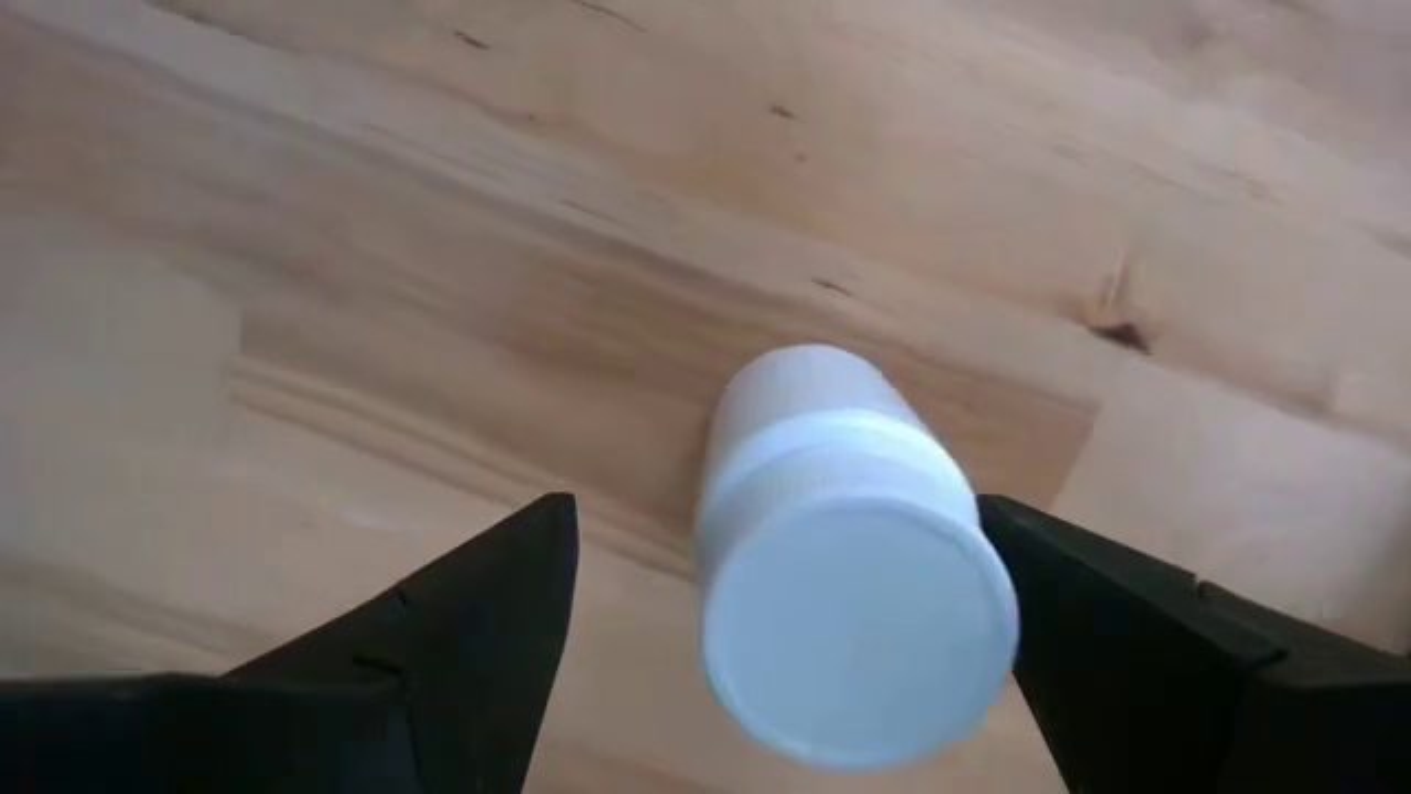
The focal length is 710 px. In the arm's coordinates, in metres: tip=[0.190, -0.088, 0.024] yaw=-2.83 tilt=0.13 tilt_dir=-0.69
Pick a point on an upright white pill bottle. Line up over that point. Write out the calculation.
Upright white pill bottle: at (845, 585)
Where the gripper would land: (788, 520)
Offset right in the image ≈ 0.005 m
Offset up in the image ≈ 0.009 m, ignoring height (the point only appears below the landing spot because of the viewpoint)
Image right, in the arm's axes = (cos(yaw), sin(yaw)) = (cos(-2.83), sin(-2.83)) = (-0.952, -0.307)
Image up, in the arm's axes = (-sin(yaw), cos(yaw)) = (0.307, -0.952)
Move = offset right × image right + offset up × image up = 0.005 × (-0.952, -0.307) + 0.009 × (0.307, -0.952) = (-0.002, -0.010) m
Goal = tip + move = (0.190, -0.088) + (-0.002, -0.010) = (0.188, -0.098) m
Distance to move = √((-0.002)² + (-0.010)²) = 0.010 m
Lined up to begin with (within 0.02 m)? 0.010 < 0.02, so yes
